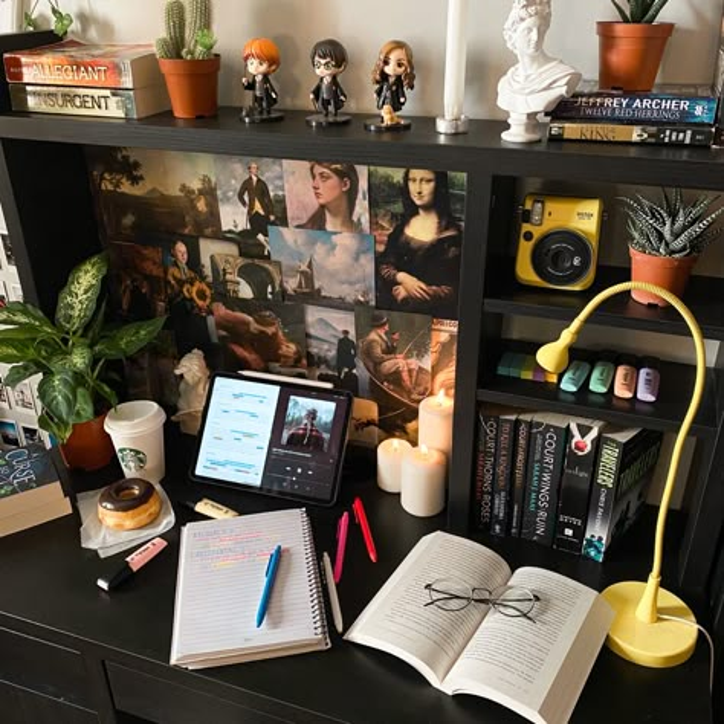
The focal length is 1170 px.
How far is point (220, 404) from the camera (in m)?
1.582
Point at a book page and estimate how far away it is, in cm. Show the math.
Pixel: (420, 620)
Opposite edges: (388, 651), (480, 546)
Apparent size = √((480 - 388)² + (651 - 546)²) = 140 px
True size ≈ 15.5 cm
Depth = focal length × true size / apparent size = 1170 × 15.5 / 140 = 129.5 cm
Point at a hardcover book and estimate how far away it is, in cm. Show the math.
Pixel: (640, 106)
Opposite edges: (553, 109), (717, 104)
Apparent size = √((717 - 553)² + (109 - 104)²) = 164 px
True size ≈ 17.0 cm
Depth = focal length × true size / apparent size = 1170 × 17.0 / 164 = 121.3 cm
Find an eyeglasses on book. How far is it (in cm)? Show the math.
Pixel: (484, 596)
Opposite edges: (425, 588), (535, 604)
Apparent size = √((535 - 425)² + (604 - 588)²) = 111 px
True size ≈ 12.5 cm
Depth = focal length × true size / apparent size = 1170 × 12.5 / 111 = 131.8 cm
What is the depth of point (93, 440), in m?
1.592
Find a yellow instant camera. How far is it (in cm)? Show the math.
Pixel: (558, 242)
Opposite edges: (547, 286), (570, 197)
Apparent size = √((570 - 547)² + (286 - 197)²) = 92 px
True size ≈ 10.3 cm
Depth = focal length × true size / apparent size = 1170 × 10.3 / 92 = 131.0 cm
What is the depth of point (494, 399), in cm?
135.9
